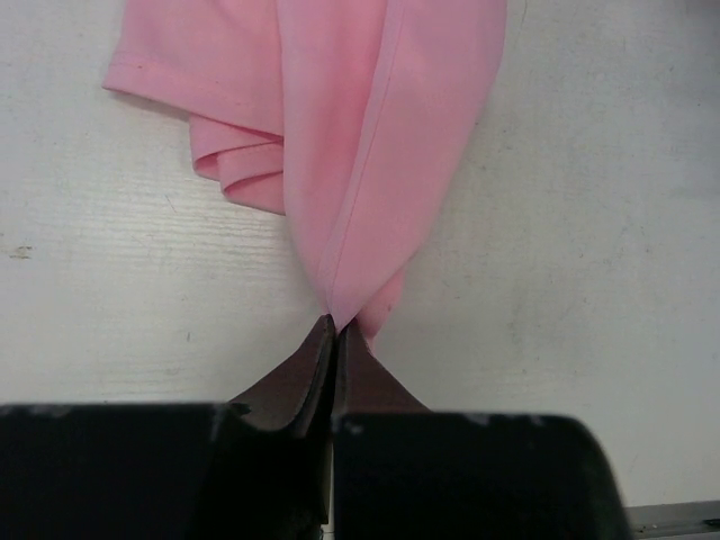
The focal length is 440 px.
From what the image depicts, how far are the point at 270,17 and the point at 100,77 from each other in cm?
8.6

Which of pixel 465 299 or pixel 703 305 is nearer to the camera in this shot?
pixel 465 299

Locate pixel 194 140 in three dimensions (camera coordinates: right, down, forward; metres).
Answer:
(-0.079, -0.065, 0.212)

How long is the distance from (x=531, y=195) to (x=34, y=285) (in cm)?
25.6

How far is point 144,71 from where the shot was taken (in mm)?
209

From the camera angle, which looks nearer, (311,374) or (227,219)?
(311,374)

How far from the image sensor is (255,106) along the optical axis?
0.685 feet

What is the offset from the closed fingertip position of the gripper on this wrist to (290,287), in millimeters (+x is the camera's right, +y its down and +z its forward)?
(-29, -11, 73)

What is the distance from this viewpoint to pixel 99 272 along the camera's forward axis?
206 mm

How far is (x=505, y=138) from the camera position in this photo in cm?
24.7

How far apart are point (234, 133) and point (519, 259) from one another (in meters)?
0.164

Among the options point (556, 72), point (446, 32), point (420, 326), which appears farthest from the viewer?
point (556, 72)

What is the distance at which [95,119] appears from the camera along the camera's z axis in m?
0.208

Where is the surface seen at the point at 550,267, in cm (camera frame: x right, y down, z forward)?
(11.0, -0.4, 25.1)

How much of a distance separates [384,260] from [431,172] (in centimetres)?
4.6

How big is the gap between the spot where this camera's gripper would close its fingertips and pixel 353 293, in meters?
0.012

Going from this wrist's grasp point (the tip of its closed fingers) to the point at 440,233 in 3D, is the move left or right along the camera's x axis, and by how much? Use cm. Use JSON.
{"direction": "right", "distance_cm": 5.0}

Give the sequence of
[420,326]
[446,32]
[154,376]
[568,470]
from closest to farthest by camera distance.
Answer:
[568,470], [446,32], [154,376], [420,326]

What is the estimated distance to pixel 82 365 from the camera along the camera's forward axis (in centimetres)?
20.3

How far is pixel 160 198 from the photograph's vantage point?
21.2 cm

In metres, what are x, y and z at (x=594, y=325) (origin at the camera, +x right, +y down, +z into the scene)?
(0.137, 0.029, 0.255)

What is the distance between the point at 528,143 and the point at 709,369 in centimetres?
18.0

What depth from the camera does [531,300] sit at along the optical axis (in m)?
0.248

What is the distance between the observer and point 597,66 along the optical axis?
0.261 metres

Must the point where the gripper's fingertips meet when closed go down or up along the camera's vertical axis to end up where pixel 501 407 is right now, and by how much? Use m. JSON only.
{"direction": "down", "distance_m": 0.056}

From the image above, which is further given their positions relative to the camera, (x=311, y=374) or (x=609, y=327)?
(x=609, y=327)

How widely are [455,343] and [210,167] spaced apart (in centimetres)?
15.5
